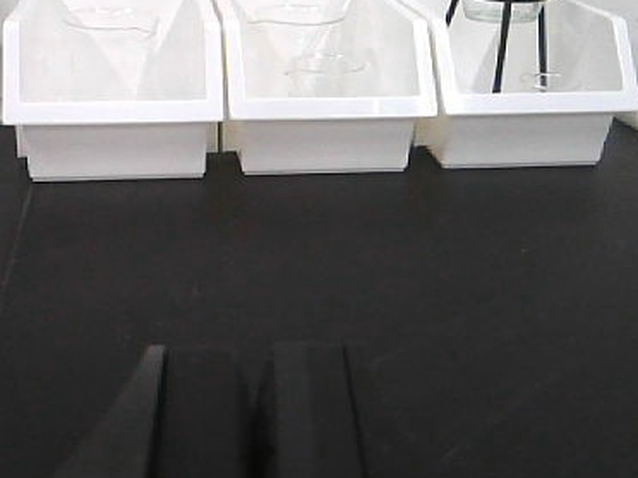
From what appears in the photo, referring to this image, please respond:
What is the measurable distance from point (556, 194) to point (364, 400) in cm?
56.9

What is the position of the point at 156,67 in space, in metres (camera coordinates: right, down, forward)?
(-0.146, -0.155, 0.748)

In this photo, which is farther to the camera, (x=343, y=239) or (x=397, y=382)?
(x=343, y=239)

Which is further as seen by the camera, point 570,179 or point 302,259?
point 570,179

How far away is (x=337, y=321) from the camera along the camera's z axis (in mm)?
468

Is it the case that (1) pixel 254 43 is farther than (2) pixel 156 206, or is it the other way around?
(1) pixel 254 43

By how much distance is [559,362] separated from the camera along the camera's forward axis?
0.447 m

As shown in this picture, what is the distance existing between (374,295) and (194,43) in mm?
260

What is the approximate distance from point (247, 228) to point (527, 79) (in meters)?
0.292

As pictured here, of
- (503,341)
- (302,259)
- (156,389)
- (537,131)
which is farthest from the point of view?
(537,131)

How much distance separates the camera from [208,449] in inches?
3.65

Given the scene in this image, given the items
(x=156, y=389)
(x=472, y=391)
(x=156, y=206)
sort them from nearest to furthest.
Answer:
1. (x=156, y=389)
2. (x=472, y=391)
3. (x=156, y=206)

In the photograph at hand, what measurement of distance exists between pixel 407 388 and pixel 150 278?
6.64 inches

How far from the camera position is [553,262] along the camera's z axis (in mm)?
544

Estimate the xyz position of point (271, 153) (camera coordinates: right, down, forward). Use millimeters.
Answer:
(-35, -65, 635)

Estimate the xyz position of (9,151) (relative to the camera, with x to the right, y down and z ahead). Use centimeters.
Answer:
(-24.8, -7.0, 66.2)

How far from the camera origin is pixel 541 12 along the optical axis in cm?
69.8

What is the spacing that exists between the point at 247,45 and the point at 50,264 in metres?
0.281

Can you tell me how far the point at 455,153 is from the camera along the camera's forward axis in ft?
2.184

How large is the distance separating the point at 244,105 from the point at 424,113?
132 mm

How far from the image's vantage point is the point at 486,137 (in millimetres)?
660

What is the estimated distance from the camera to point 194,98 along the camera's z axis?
0.607 meters

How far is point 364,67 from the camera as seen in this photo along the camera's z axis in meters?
0.712
